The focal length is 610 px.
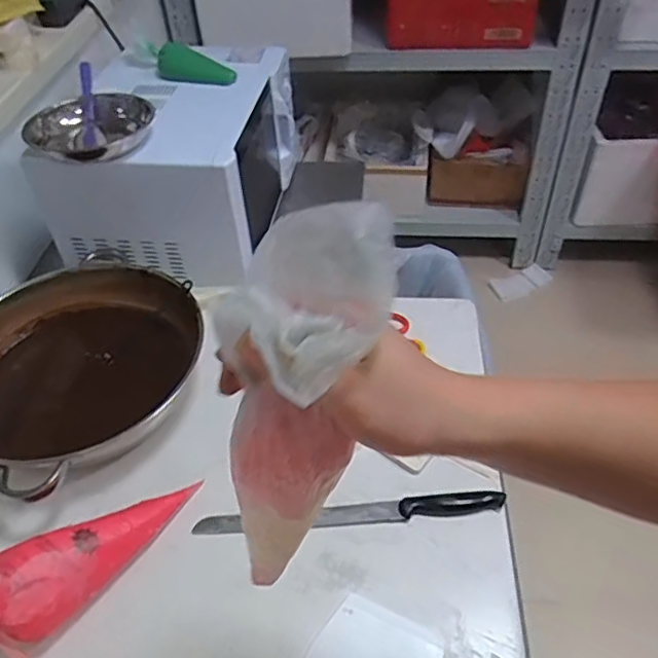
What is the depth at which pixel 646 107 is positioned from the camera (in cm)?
204.0

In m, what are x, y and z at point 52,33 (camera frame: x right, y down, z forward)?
(-0.540, -0.579, 1.185)

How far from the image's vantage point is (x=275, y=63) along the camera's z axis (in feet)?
3.65

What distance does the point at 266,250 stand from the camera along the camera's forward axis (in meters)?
0.30

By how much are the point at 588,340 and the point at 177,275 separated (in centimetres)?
160.4

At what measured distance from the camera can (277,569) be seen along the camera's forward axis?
44.4 cm

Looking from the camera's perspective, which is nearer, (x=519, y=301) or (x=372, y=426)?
(x=372, y=426)

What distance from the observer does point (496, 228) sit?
2.22 meters

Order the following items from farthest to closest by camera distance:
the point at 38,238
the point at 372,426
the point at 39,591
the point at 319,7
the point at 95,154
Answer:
the point at 319,7
the point at 38,238
the point at 95,154
the point at 39,591
the point at 372,426

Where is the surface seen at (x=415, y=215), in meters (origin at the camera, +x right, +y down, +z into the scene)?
(0.316, -0.413, 2.202)

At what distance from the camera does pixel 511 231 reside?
222.7cm

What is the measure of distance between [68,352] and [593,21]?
152.2 cm

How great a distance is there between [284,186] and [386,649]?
90.8 centimetres

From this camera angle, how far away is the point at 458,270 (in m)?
1.50

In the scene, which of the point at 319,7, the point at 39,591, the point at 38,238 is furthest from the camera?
the point at 319,7

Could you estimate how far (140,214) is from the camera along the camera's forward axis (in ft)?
3.09

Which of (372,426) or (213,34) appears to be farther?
(213,34)

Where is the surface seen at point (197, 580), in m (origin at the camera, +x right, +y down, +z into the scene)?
(-0.148, 0.283, 0.682)

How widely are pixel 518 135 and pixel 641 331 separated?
0.82 metres

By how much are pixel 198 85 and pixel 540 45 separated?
110.6cm

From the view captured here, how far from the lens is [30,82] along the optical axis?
1051 mm

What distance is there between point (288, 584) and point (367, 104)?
2059mm
